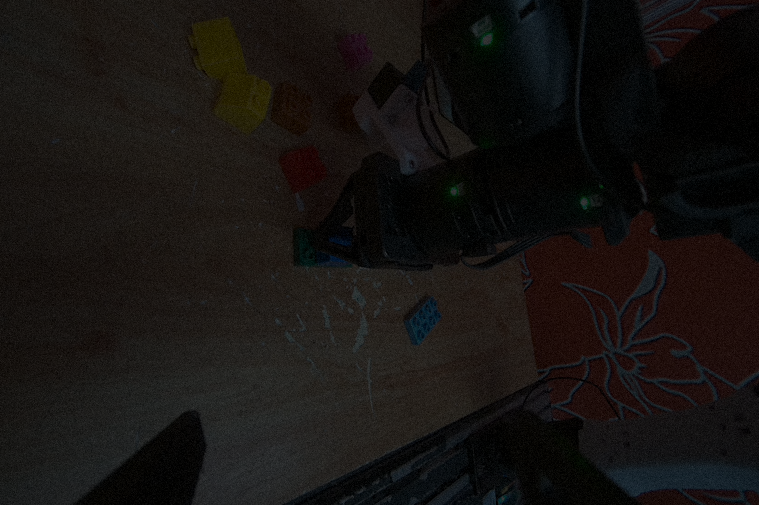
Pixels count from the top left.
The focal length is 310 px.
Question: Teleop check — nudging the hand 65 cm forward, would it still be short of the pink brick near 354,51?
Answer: no

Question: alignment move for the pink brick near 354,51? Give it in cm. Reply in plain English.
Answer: I'd say 0.2 cm to the right and 12.1 cm up.

